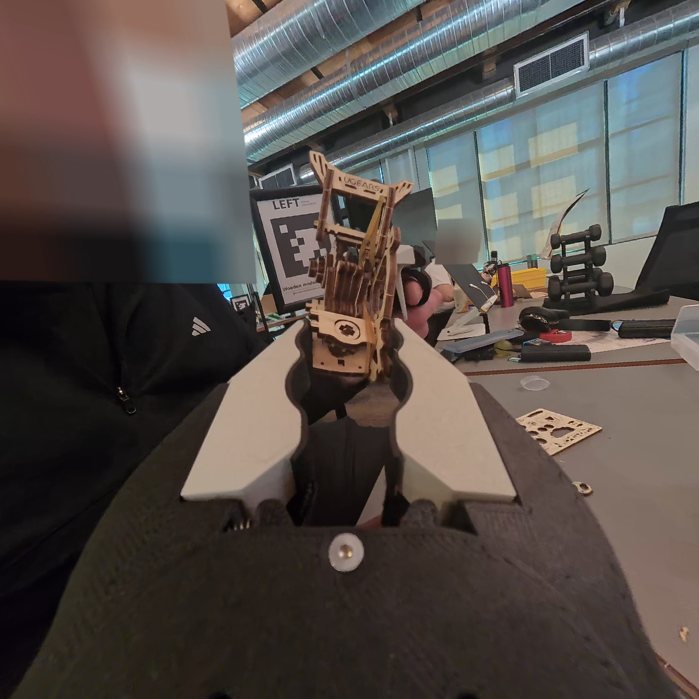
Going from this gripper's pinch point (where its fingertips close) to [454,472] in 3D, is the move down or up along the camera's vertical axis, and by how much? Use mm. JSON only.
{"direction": "down", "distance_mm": 43}

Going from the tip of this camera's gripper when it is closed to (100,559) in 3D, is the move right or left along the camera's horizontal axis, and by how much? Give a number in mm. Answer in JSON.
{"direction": "left", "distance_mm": 44}

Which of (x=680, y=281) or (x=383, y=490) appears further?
(x=680, y=281)

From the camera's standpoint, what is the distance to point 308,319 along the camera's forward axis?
130 mm

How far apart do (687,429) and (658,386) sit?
0.145 m

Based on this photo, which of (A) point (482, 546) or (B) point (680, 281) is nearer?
(A) point (482, 546)

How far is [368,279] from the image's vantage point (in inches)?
5.62

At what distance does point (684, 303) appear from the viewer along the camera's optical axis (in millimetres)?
893

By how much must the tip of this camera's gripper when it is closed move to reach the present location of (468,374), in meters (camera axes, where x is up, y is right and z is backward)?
(-0.075, 0.284, -0.549)

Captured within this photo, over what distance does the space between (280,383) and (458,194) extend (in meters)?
5.390

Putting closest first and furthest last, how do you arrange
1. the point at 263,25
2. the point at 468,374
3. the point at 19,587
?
the point at 19,587 → the point at 468,374 → the point at 263,25

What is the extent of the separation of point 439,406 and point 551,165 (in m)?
5.504

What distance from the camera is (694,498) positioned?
0.276 m

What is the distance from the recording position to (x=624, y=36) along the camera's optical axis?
300.5 centimetres

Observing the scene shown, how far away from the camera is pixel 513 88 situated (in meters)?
3.421

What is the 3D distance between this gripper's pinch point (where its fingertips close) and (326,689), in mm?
129

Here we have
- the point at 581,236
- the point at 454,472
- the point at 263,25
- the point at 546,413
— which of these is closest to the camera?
the point at 454,472

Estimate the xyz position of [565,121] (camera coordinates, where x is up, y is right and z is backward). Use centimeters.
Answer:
(304.2, 287.2, -390.5)

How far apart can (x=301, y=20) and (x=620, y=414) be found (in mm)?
3135

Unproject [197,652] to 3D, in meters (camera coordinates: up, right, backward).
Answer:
(-0.041, -0.020, -0.039)

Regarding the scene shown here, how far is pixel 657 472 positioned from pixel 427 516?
0.418 metres

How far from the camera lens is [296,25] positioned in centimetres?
218.2

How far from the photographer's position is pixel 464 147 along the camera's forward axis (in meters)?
4.406

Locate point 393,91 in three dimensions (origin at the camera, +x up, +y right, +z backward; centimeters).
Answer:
(258.3, 43.6, -294.1)

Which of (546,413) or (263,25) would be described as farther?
(263,25)

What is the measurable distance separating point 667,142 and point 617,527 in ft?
18.631

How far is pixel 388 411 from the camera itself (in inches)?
86.56
